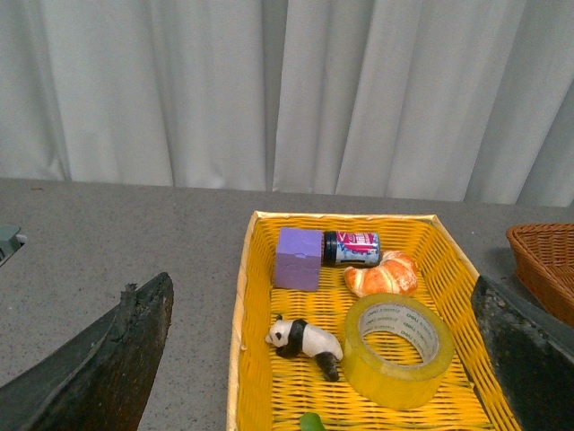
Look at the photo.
If someone wants to set a spoon beside the tape on the same side as the gripper, which side, right or left, in the camera's view should they use? Answer: Left
From the camera's own point of view, is the tape toward its left or right? Answer: Right
